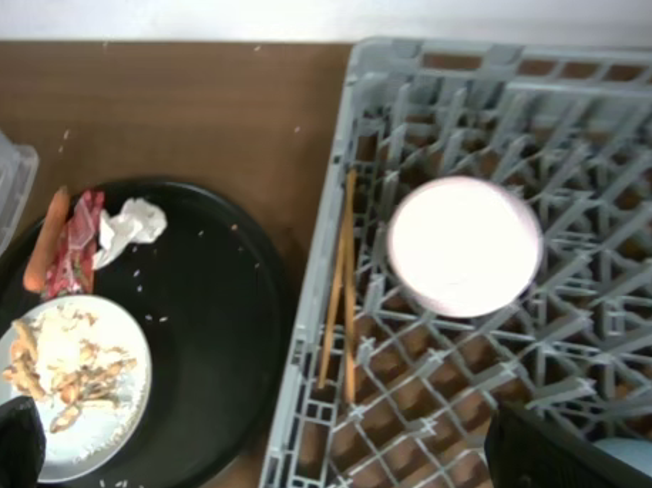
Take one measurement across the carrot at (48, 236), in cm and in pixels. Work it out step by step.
Real size ≈ 12.9 cm
Endpoints: (31, 291), (64, 187)
Apparent size = √((64 - 31)² + (291 - 187)²) = 109 px
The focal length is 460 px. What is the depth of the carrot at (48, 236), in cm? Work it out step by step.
Depth = focal length · real size / apparent size = 460 · 12.9 / 109 = 54.4 cm
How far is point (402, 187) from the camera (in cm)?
50.7
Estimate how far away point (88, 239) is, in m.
0.538
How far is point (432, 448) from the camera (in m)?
0.408
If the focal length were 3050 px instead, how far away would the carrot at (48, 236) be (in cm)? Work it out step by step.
Depth = focal length · real size / apparent size = 3050 · 12.9 / 109 = 361.0 cm
